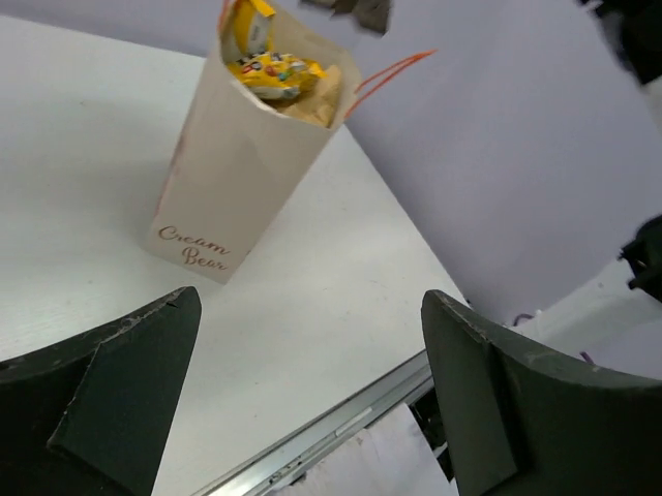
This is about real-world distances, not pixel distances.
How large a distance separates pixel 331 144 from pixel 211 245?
19.70 inches

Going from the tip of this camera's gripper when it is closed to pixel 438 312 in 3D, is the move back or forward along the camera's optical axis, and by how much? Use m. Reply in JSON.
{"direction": "back", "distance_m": 0.020}

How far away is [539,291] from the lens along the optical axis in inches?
31.61

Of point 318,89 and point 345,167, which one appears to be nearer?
point 318,89

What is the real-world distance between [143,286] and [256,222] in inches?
6.14

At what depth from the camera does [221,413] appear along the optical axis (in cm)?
44.1

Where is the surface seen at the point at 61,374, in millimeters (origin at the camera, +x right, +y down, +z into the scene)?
(-48, 22, 73)

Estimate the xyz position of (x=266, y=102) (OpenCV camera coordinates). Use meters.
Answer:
(-0.062, -0.163, 0.442)

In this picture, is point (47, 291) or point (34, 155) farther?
point (34, 155)

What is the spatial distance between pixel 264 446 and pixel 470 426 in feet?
1.314

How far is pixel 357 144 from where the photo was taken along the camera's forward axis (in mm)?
972

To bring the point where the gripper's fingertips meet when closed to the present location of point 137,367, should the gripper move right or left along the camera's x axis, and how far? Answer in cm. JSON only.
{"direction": "left", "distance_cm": 4.2}

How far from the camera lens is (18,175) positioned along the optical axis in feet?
1.516

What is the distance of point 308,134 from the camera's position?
361 mm

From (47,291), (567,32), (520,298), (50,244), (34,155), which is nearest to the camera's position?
(47,291)

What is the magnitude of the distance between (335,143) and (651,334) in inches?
27.51

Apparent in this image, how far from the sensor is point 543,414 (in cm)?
6.6

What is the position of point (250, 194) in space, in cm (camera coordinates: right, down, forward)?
(-7.5, -5.9, 41.9)

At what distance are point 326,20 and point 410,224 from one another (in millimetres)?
498

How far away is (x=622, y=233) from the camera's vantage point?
70.3 centimetres

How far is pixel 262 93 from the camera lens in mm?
426

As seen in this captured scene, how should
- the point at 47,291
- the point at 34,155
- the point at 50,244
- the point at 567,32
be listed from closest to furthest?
the point at 47,291 → the point at 50,244 → the point at 34,155 → the point at 567,32

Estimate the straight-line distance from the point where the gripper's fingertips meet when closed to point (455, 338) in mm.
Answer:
57

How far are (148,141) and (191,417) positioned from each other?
0.406 metres

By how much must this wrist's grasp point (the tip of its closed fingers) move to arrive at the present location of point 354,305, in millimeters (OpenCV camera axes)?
(55, 69, 505)

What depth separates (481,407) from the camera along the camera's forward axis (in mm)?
93

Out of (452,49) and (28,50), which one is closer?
(28,50)
